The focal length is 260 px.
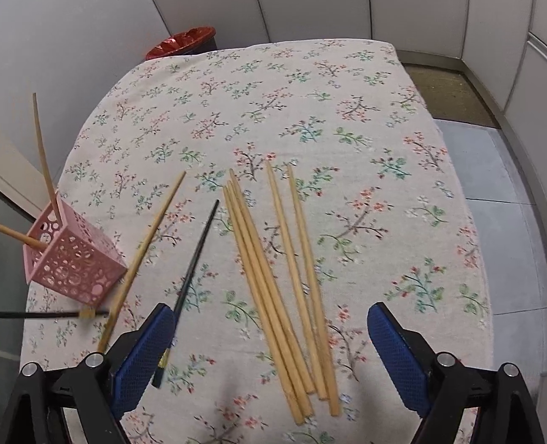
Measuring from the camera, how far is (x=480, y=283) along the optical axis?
6.48 inches

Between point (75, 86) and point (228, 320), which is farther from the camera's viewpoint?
point (75, 86)

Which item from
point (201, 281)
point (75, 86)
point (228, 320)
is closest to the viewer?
point (228, 320)

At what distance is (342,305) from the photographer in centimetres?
19.0

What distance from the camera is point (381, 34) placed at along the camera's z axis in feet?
2.434

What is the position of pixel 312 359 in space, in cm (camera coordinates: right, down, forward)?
(2.9, 10.1, 17.1)

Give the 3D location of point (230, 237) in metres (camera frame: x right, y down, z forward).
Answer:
(-0.041, 0.015, 0.246)

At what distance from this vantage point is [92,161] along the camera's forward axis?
0.383 metres

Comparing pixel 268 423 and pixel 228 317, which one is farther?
pixel 228 317

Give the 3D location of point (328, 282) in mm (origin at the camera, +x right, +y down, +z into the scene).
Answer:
(44, 49, 202)

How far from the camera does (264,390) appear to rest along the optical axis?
169 millimetres

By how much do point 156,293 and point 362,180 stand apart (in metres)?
0.232

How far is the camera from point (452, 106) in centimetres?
68.8

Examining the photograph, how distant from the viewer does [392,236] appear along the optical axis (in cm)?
20.8

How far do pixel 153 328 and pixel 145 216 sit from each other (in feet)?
0.761

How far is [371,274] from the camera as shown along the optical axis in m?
0.197

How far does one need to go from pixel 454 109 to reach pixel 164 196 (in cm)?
92.0

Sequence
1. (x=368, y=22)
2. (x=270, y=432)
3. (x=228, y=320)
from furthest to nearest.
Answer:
(x=368, y=22)
(x=228, y=320)
(x=270, y=432)

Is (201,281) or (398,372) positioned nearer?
(398,372)

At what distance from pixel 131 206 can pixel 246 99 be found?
220 mm

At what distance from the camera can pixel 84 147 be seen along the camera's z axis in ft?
1.280

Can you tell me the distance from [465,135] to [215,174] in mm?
775

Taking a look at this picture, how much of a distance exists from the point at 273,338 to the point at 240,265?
7.2 centimetres
